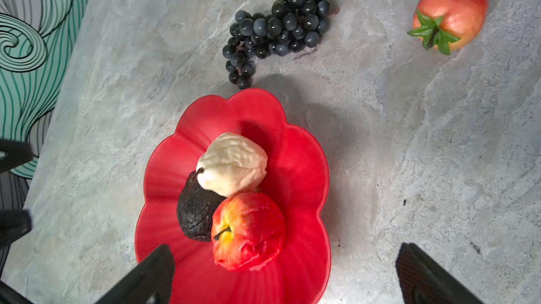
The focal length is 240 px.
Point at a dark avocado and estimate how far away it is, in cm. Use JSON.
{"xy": [200, 201], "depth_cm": 26.9}
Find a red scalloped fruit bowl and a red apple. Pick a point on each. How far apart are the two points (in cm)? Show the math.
Red scalloped fruit bowl: at (223, 302), depth: about 25.4 cm
Red apple: at (247, 232), depth: about 21.8 cm
Offset in the image plane: about 9.0 cm
Depth offset = 25.4 - 21.8 = 3.6 cm
Distance = sqrt(offset in the image plane^2 + depth offset^2) = sqrt(9.0^2 + 3.6^2) = 9.7 cm
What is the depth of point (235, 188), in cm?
24.8
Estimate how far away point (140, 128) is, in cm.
42.0
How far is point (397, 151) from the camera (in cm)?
24.5
